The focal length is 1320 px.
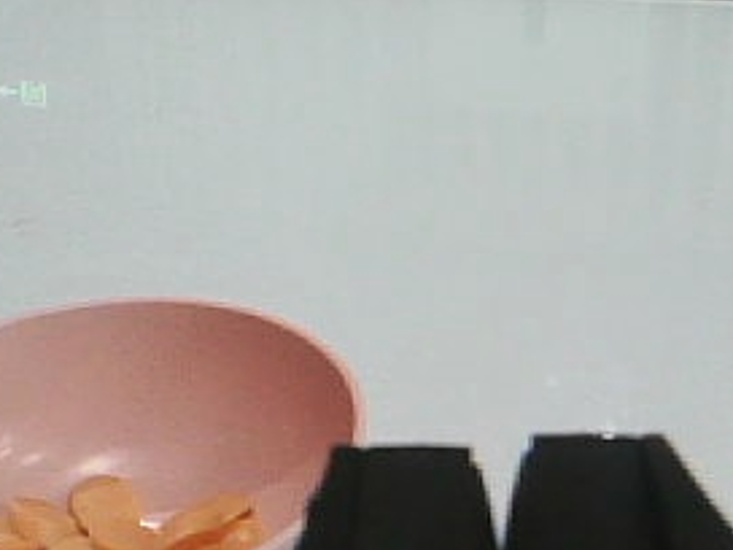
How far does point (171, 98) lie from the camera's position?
718mm

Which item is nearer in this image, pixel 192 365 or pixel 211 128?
pixel 192 365

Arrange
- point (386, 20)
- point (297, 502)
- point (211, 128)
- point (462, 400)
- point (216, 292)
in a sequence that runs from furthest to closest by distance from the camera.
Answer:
point (386, 20)
point (211, 128)
point (216, 292)
point (462, 400)
point (297, 502)

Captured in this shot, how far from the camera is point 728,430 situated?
44.6 cm

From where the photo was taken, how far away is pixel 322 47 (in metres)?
0.787

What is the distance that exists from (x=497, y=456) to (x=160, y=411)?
0.357 feet

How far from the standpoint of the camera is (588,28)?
815 millimetres

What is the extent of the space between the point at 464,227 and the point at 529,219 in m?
0.031

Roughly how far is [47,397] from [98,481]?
1.13 inches

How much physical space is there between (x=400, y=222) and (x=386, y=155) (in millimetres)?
74

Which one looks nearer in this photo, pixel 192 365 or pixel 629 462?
pixel 629 462

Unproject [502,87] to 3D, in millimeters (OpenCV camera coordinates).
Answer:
(75, -104, 728)

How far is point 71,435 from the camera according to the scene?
404 mm

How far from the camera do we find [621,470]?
0.111 meters

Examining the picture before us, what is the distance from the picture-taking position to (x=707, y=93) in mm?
718

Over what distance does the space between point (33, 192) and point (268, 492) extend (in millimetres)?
270

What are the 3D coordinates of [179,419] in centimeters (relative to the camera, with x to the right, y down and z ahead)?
(-5.6, 4.3, 40.9)

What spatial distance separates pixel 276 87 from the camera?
28.73 inches

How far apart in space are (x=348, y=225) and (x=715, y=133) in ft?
0.697

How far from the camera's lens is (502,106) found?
704 millimetres

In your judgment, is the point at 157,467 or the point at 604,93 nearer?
the point at 157,467

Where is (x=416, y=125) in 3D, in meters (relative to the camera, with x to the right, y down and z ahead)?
(0.026, -0.077, 0.683)

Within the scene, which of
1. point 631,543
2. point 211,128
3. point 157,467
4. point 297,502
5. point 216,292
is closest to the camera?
point 631,543
